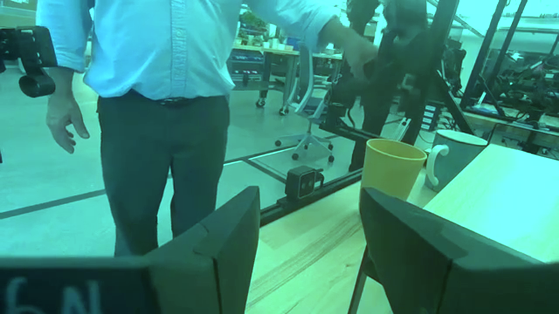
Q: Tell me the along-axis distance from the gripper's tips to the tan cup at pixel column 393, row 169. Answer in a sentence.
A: I'd say 262mm.
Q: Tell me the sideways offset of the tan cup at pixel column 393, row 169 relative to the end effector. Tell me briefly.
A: Just about 143mm right.
